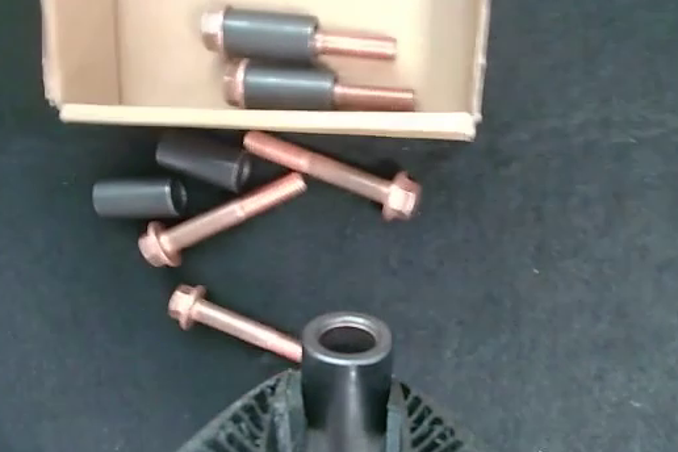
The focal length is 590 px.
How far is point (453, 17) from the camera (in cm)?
22.9
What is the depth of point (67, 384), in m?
0.30
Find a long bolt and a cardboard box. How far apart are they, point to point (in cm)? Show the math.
Long bolt: pixel (159, 245), depth ≈ 25.6 cm
Cardboard box: pixel (128, 59), depth ≈ 25.3 cm
Difference in the image plane ≈ 7.9 cm
Depth difference = 25.6 - 25.3 = 0.3 cm
Straight-line distance = sqrt(difference in the image plane^2 + depth difference^2) = sqrt(7.9^2 + 0.3^2) = 7.9 cm
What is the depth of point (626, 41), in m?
0.23
